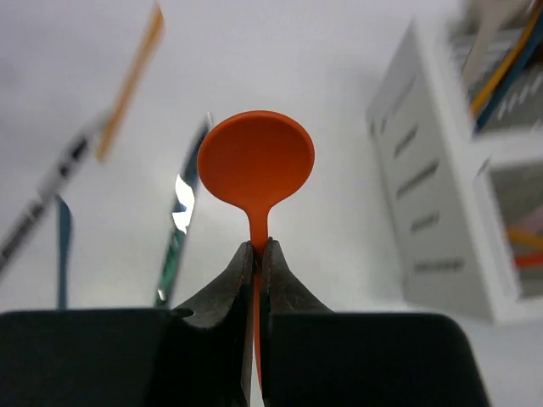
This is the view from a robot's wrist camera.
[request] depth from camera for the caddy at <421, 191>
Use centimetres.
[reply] 24.8
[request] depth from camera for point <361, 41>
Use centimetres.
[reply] 38.3
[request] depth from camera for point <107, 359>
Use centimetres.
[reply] 3.1
